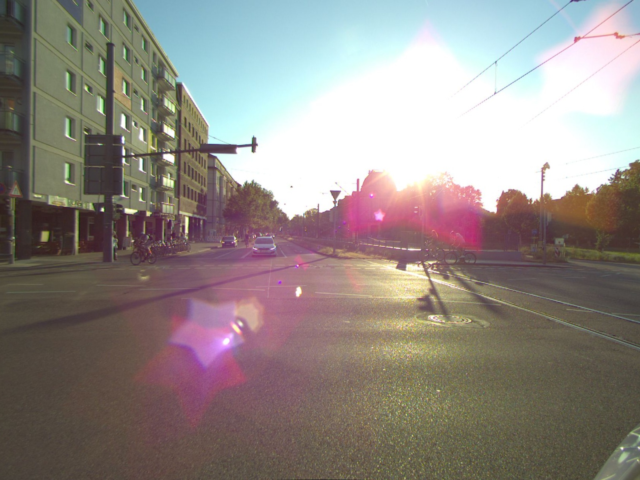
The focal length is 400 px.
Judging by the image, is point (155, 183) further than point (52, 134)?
Yes

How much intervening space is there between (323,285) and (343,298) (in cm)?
229

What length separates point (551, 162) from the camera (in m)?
57.4

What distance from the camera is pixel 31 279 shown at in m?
12.7

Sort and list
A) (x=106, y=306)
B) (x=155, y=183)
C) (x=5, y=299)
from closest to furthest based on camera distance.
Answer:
(x=106, y=306), (x=5, y=299), (x=155, y=183)

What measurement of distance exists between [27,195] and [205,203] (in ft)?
170

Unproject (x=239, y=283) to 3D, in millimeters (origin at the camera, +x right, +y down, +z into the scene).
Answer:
(-2347, 1209, 11564)

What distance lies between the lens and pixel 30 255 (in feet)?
71.3

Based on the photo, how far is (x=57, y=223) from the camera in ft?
98.6

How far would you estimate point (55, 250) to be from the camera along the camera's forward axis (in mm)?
27571

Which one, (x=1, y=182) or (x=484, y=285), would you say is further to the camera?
(x=1, y=182)

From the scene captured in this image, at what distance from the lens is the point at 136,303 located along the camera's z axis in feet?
26.6

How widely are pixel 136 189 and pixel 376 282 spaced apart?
1241 inches

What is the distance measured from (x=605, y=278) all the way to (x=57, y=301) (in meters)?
17.1

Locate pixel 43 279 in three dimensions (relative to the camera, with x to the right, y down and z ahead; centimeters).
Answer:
(-855, 118, 1242)

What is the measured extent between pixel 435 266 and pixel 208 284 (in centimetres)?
1164

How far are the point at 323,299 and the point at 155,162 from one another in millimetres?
38915

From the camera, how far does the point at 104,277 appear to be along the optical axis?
44.1ft

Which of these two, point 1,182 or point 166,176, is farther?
point 166,176

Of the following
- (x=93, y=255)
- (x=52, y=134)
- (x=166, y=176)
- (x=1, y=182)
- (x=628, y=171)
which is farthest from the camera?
(x=628, y=171)

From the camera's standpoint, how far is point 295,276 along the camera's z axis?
13.5 meters

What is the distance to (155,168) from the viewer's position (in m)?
42.3

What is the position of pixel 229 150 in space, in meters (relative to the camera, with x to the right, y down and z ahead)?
(-5.06, -4.80, 22.16)
